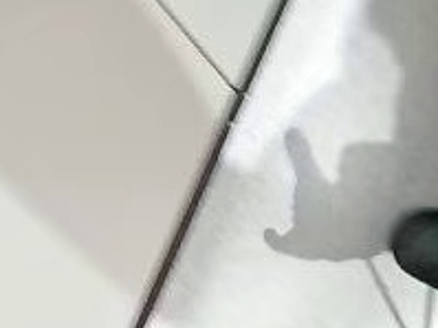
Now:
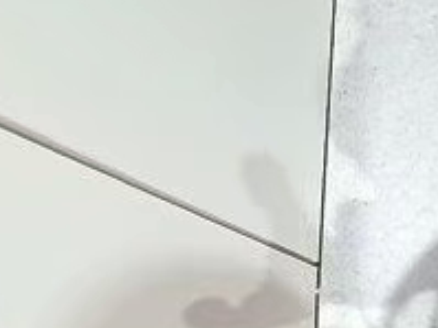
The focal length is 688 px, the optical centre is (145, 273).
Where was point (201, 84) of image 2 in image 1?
out of view
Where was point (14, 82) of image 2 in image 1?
out of view
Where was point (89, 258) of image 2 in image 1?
out of view
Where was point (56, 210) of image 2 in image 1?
out of view
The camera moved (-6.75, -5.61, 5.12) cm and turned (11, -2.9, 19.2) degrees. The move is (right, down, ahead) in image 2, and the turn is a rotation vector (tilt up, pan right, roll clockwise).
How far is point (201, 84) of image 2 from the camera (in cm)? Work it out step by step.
Match in image 1: out of view, so can't triangulate
Estimated depth ≈ 35.7 cm
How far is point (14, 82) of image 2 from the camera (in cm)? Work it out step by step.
Match in image 1: out of view, so can't triangulate
Estimated depth ≈ 22.9 cm
